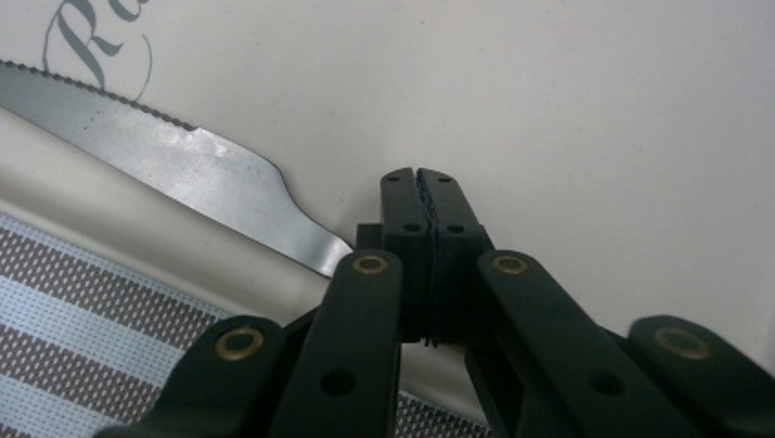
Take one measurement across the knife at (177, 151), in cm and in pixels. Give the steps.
True size ≈ 2.0 cm
Edges: (158, 190), (190, 127)
Size in the image = √((190 − 158)² + (190 − 127)²) = 71 px
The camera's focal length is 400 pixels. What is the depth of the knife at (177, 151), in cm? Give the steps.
Depth = focal length × true size ÷ size in the image = 400 × 2.0 ÷ 71 = 11.3 cm
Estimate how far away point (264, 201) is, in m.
0.109
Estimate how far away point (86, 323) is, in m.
0.106
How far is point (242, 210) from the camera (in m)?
0.108
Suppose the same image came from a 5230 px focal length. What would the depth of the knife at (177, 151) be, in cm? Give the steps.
Depth = focal length × true size ÷ size in the image = 5230 × 2.0 ÷ 71 = 147.3 cm
